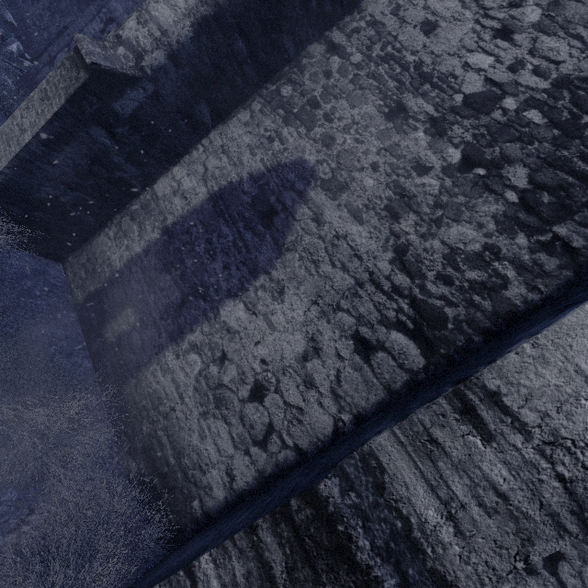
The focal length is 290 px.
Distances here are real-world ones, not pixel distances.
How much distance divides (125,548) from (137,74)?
4.17 meters

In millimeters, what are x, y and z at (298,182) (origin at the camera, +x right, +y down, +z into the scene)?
(43, -1172, 3088)

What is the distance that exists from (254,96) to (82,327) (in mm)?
3533

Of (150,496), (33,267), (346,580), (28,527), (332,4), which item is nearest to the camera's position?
(346,580)

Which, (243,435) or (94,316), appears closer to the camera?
(243,435)

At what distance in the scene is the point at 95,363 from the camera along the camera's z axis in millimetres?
3430

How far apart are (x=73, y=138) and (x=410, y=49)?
3560mm

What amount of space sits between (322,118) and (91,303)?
3.51 meters

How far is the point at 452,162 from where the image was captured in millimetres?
2605

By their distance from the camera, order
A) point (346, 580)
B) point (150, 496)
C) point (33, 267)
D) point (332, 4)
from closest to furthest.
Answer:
1. point (346, 580)
2. point (150, 496)
3. point (332, 4)
4. point (33, 267)

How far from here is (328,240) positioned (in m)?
2.82

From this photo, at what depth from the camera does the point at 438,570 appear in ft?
3.80

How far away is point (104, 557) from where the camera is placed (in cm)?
214

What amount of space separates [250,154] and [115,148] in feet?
4.90

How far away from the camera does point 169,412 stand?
2.96 metres

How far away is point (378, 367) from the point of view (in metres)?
2.41

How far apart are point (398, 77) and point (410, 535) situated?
370 centimetres

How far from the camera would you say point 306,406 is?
2531 millimetres

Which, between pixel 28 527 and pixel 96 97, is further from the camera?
pixel 96 97

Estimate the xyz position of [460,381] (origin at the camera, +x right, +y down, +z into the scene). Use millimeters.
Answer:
(762, 401, 1343)

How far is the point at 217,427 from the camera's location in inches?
108

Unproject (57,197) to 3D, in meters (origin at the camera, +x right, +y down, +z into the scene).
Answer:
(-2.70, -1.11, 3.36)

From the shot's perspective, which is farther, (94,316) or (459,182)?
(94,316)
